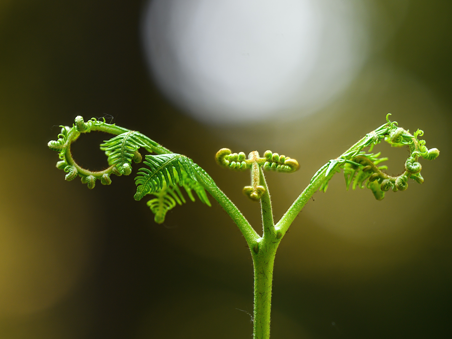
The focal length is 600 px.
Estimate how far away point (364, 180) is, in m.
0.254
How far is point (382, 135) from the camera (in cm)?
24.1
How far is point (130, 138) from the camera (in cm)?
24.1
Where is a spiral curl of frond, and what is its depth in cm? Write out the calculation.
Position in the image: (370, 162)
Edges: (312, 179), (437, 149)
Size in the image = √((437 − 312)² + (179 − 149)²) = 129 px
True size ≈ 5.3 cm
Distance from the camera = focal length × true size / size in the image = 600 × 5.3 / 129 = 24.7 cm
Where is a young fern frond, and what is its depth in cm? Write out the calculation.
Position in the image: (122, 157)
Edges: (57, 136), (206, 193)
Size in the image = √((206 − 57)² + (193 − 136)²) = 160 px
True size ≈ 6.4 cm
Distance from the camera = focal length × true size / size in the image = 600 × 6.4 / 160 = 24.0 cm
